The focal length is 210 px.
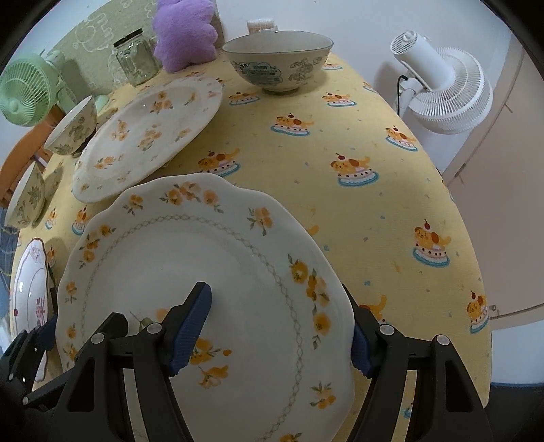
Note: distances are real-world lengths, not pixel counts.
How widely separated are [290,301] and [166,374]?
6.9 cm

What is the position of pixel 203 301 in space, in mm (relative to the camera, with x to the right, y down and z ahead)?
(-36, 36, 103)

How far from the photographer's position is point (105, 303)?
120 mm

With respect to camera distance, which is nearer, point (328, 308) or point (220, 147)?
point (328, 308)

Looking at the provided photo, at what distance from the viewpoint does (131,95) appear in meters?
0.292

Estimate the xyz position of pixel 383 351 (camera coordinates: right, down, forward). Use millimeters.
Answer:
(44, 46, 63)

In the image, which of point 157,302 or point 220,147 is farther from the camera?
point 220,147

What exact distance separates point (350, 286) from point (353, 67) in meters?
0.620

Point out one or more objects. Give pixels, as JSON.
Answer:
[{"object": "white fan", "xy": [441, 88]}]

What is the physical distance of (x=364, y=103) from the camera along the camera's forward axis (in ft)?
0.648

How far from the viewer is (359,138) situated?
17.1 cm

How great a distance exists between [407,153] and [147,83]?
1.606ft

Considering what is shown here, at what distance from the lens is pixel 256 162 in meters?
0.167

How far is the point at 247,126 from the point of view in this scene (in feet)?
0.620

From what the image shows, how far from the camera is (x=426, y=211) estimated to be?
0.135m

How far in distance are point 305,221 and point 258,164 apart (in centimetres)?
6.3

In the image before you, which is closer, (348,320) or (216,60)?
(348,320)

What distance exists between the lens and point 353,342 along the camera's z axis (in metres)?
0.078
